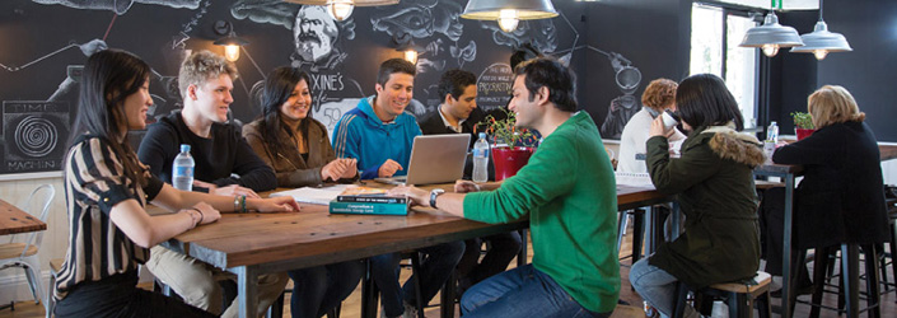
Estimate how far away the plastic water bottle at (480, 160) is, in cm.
318.3
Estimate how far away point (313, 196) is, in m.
2.691
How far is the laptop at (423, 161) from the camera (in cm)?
306.7
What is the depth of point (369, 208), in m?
2.301
